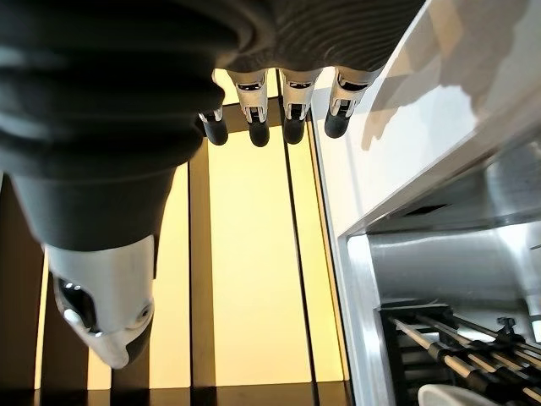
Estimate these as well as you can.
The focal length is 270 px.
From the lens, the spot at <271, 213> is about 55.3 cm away.
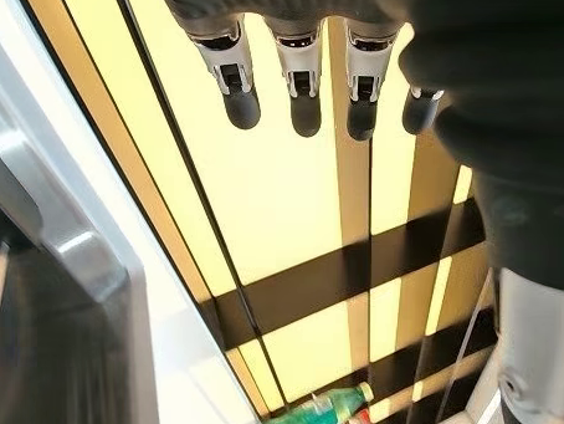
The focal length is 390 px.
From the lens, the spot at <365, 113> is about 15.4 cm away.
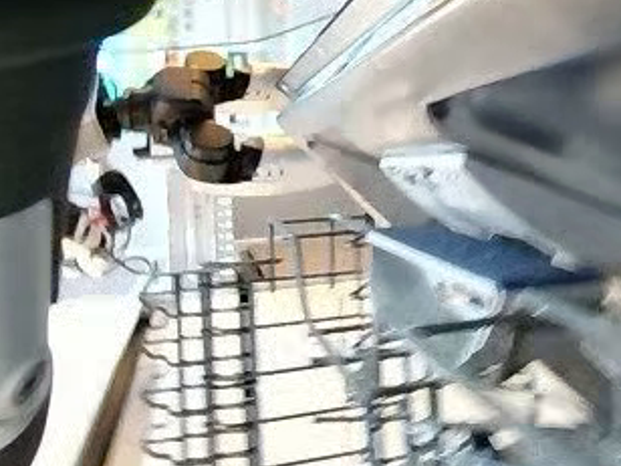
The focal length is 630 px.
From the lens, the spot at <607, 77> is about 15.6 cm away.
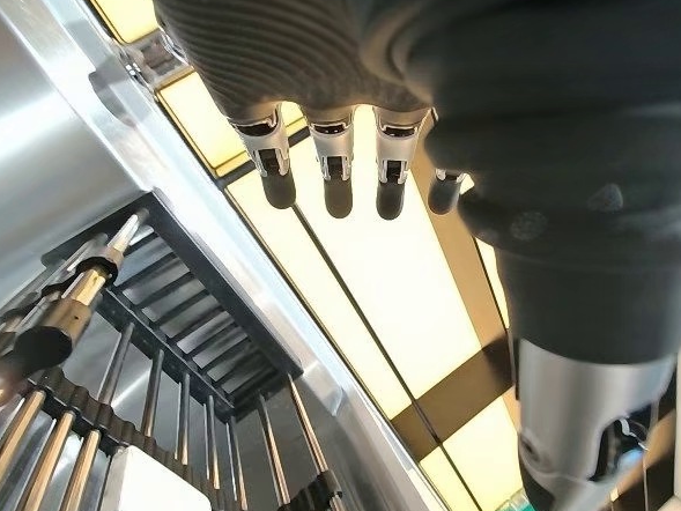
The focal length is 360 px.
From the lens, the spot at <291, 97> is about 8.7 cm away.
